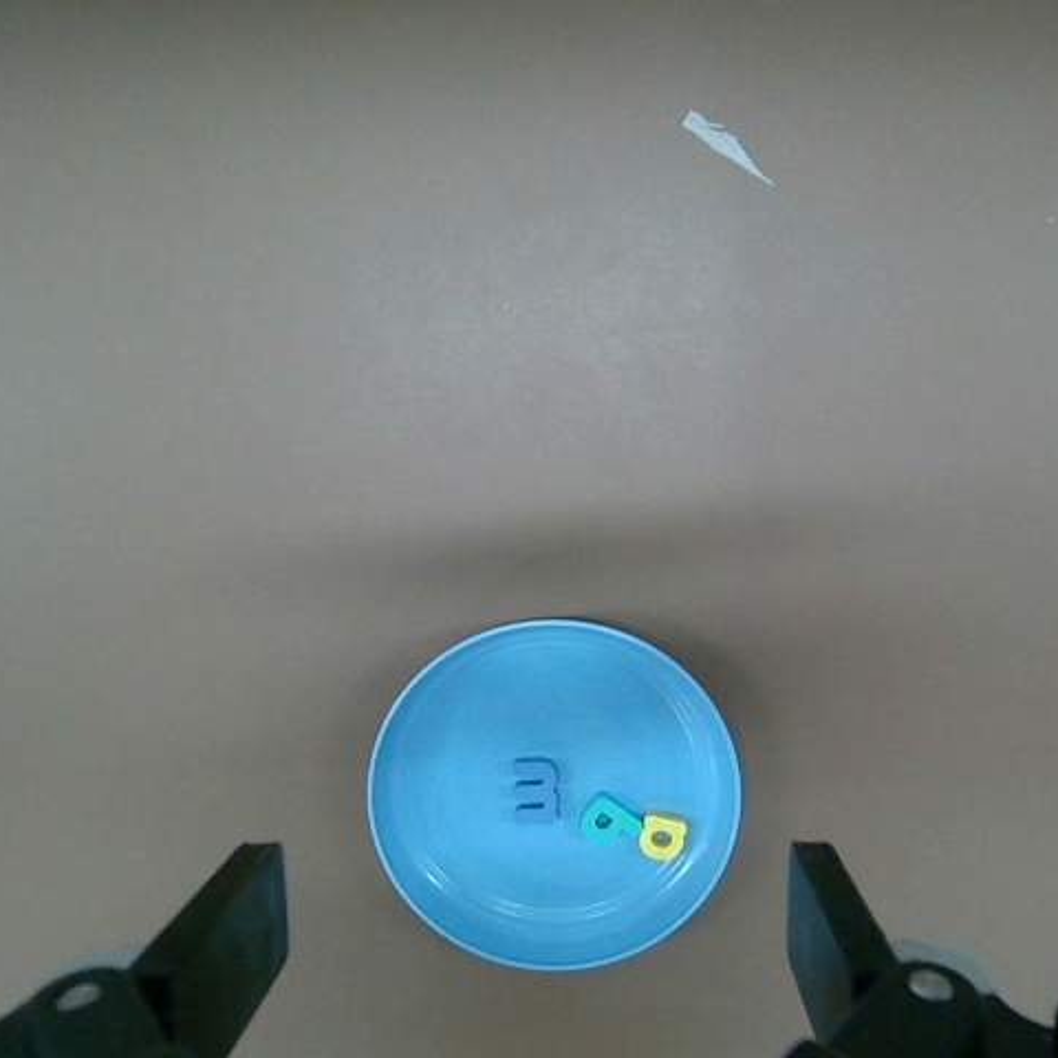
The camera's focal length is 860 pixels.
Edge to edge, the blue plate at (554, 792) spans 20 centimetres.
